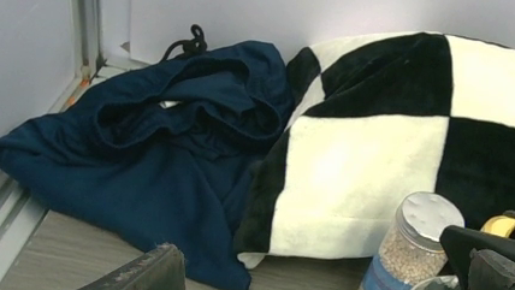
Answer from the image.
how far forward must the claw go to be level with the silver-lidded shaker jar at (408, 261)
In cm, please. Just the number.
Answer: 15.9
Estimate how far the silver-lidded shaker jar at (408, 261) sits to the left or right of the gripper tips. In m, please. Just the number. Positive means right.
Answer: 0.066
